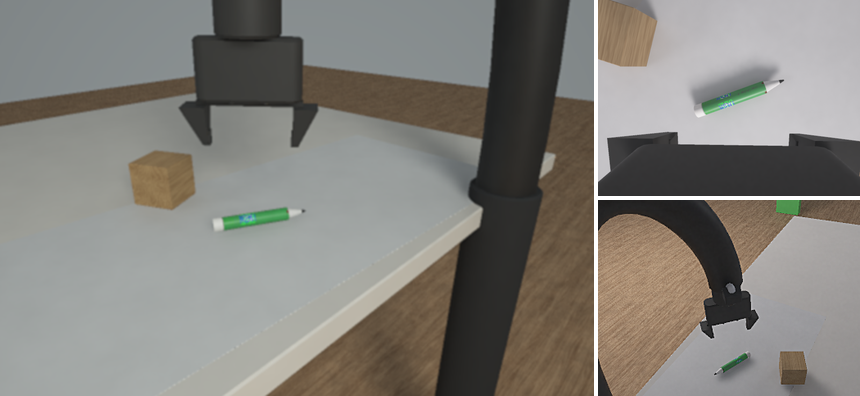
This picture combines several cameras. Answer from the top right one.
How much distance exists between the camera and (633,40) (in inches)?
8.09

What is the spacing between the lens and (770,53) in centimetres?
24.5

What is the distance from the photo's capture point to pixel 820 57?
0.796 ft

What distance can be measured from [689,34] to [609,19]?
8.6 cm

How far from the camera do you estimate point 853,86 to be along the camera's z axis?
24.6 cm

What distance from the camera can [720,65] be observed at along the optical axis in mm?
249

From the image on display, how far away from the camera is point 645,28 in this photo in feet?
0.727

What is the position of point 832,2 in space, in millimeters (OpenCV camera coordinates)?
(120, -111, 232)

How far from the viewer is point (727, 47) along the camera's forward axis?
0.246 metres

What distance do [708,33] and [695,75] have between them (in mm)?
54

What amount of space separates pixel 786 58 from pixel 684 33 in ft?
0.420

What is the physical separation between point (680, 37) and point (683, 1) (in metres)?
0.042

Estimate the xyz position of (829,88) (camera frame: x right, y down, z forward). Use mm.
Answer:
(125, -12, 248)

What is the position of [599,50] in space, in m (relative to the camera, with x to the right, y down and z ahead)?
(-0.127, -0.047, 0.195)

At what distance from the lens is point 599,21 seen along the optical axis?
191mm

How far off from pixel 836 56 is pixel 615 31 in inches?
9.63

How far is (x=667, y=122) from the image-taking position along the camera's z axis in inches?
10.41
